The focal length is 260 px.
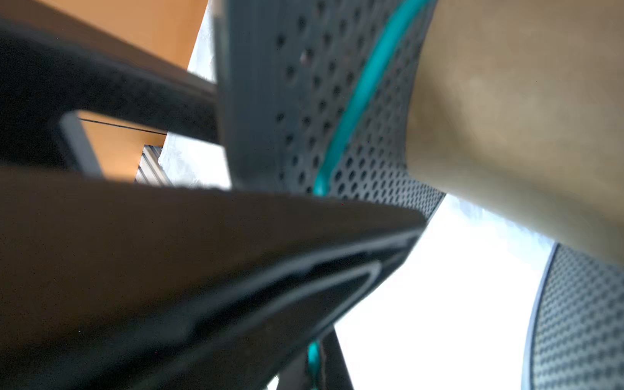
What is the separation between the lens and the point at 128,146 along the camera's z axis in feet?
1.626

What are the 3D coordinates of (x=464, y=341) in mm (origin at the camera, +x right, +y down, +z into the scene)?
(107, 96, 185)

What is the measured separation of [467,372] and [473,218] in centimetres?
10.0

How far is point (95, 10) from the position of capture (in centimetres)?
35.6

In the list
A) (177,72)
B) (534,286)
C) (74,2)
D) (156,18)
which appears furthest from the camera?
(156,18)

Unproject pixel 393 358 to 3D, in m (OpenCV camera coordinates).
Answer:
(0.066, 0.123, 0.215)

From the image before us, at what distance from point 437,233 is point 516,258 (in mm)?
48

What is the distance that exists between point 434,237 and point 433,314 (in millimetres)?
54

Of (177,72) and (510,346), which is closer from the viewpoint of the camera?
(177,72)

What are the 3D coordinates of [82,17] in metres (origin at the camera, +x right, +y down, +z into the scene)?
(-0.323, -0.235, 0.352)

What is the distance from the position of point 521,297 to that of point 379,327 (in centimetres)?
10.4

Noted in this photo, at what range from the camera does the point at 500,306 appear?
0.566 feet

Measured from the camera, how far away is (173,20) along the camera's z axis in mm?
419

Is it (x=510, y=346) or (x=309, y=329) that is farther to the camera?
(x=510, y=346)

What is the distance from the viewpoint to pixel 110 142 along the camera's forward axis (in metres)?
0.470

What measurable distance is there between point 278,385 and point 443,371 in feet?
0.591

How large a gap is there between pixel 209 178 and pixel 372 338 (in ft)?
0.936

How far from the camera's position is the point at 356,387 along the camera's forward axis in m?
0.236

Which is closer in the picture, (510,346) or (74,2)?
(510,346)

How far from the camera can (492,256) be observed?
0.174m

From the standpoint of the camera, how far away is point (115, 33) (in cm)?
38.5

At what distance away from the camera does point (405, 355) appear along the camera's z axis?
0.210 m

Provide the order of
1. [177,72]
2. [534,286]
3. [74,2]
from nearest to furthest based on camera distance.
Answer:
[177,72] < [534,286] < [74,2]
